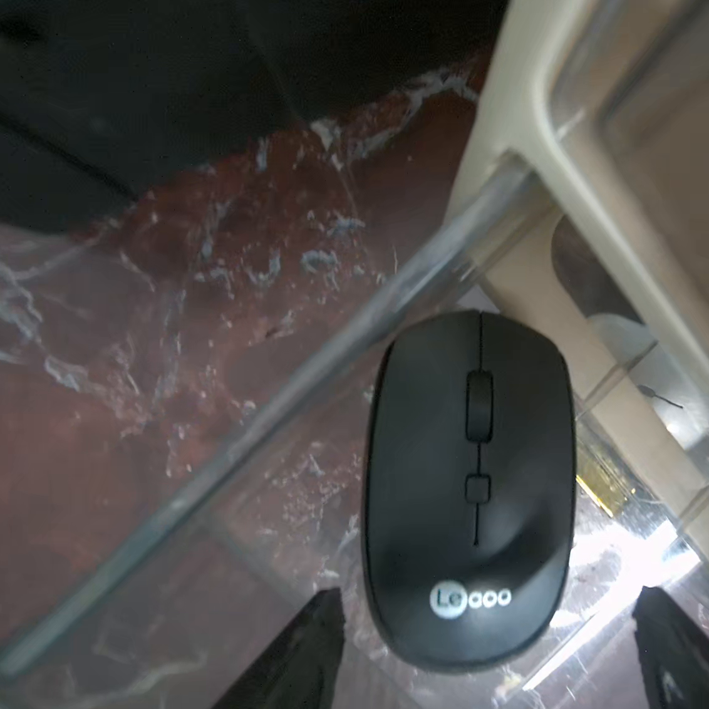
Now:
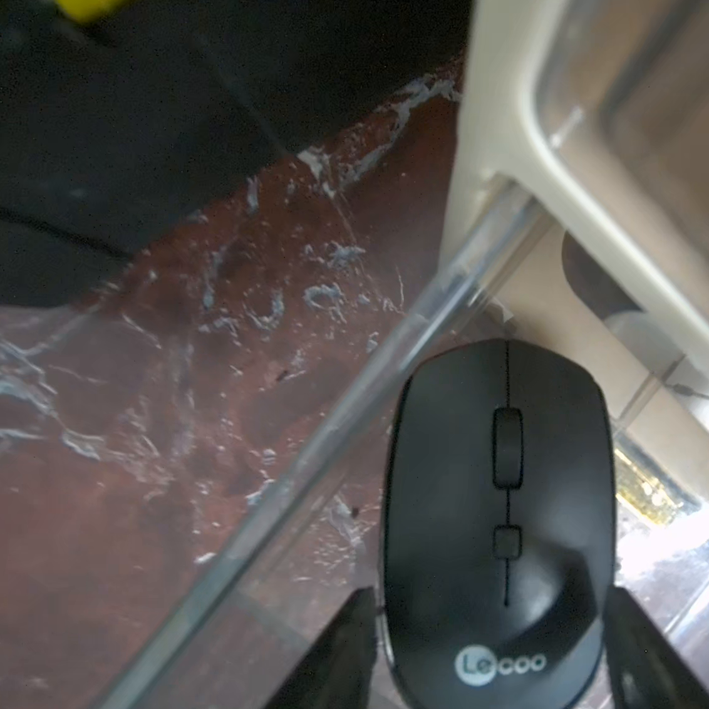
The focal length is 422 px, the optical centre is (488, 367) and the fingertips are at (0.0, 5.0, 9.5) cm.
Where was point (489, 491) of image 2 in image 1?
[461, 443]
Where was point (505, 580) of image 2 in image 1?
[475, 522]
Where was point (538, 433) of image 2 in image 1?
[508, 396]
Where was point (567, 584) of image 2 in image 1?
[531, 528]
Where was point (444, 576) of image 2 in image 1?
[420, 518]
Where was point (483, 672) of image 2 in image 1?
[455, 605]
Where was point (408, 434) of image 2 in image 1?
[389, 393]
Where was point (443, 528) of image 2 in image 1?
[420, 473]
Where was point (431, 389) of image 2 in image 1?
[410, 352]
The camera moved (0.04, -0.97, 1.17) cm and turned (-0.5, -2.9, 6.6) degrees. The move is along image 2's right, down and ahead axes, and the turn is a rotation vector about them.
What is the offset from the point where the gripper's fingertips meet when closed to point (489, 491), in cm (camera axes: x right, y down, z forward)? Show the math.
Match in image 1: (461, 443)
Lens distortion: small
Corrected for the turn = (461, 443) rotated by (0.5, 2.9, -6.6) degrees = (491, 440)
Shift in y = 440 − 491 = -51 px
Pixels from centre = 440 − 367 = 73 px
Depth = (focal length × move down − pixels from centre × move ahead) / shift = (422 × (-0.97) − 73 × 1.17) / (-51) = (-409.34 − 85.41) / (-51) = -494.75 / (-51) = 9.7 cm
Right of the camera = (x − centre x) × depth / focal length = (489 − 488) × 9.7 / 422 = 0.0 cm
Down from the camera = (y − centre y) × depth / focal length = (491 − 367) × 9.7 / 422 = 2.9 cm
Offset = (right, down, depth) − fingertips = (0.0, 2.9, 9.7) − (0.0, 5.0, 9.5) = (0.0, -2.1, 0.2) cm
Would closing now pinch that exact spot? no
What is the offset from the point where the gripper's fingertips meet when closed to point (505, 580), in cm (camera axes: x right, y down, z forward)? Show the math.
Match in image 1: (475, 522)
Lens distortion: small
Corrected for the turn = (475, 522) rotated by (0.5, 2.9, -6.6) degrees = (514, 517)
Shift in y = 517 − 580 = -63 px
Pixels from centre = 517 − 367 = 150 px
Depth = (focal length × move down − pixels from centre × move ahead) / shift = (422 × (-0.97) − 150 × 1.17) / (-63) = (-409.34 − 175.5) / (-63) = -584.84 / (-63) = 9.3 cm
Right of the camera ≈ 0.4 cm
Down from the camera ≈ 4.4 cm
Offset = (right, down, depth) − fingertips = (0.4, 4.4, 9.3) − (0.0, 5.0, 9.5) = (0.4, -0.6, -0.2) cm
Would closing now pinch that exact spot? yes
